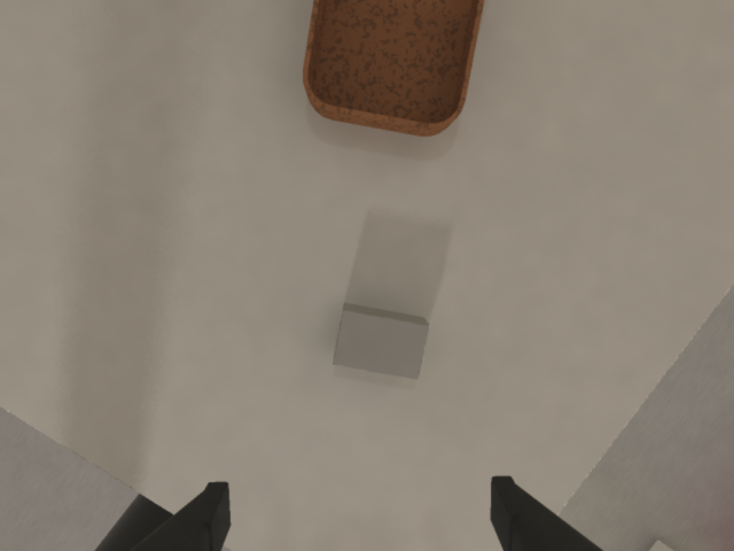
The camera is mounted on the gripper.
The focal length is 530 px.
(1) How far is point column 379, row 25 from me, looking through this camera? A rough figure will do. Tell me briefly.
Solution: Point column 379, row 25 sits about 14 inches away.
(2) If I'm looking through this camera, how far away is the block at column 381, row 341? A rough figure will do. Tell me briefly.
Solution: I'd say 14 inches.
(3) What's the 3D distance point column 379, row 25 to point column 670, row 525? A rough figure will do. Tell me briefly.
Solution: 61 inches
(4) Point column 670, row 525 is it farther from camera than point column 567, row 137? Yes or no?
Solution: yes
